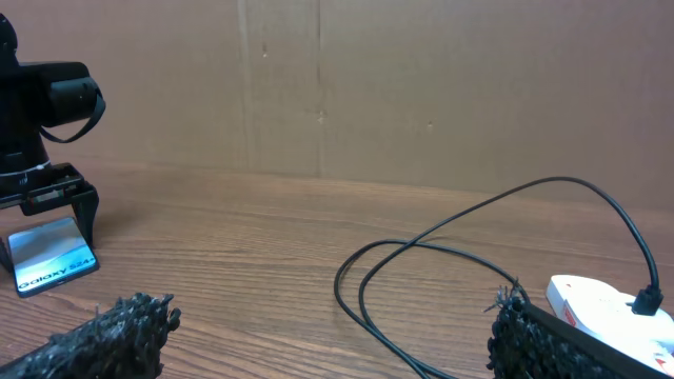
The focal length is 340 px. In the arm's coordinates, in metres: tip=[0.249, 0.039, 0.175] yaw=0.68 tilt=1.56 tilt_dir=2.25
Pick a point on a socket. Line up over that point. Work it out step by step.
Socket: at (600, 305)
Where the gripper would land: below the image
Offset right in the image: about 0.223 m
Offset up in the image: about 0.144 m
Image right, in the arm's axes = (cos(yaw), sin(yaw)) = (cos(0.68), sin(0.68)) = (0.778, 0.629)
Image up, in the arm's axes = (-sin(yaw), cos(yaw)) = (-0.629, 0.778)
Move = offset right * image right + offset up * image up = 0.223 * (0.778, 0.629) + 0.144 * (-0.629, 0.778) = (0.083, 0.252) m
New position = tip + move = (0.249, 0.039) + (0.083, 0.252) = (0.332, 0.291) m
Distance to move = sqrt(0.083^2 + 0.252^2) = 0.265 m
Lined up already (within 0.02 m)? 0.265 >= 0.02, so no
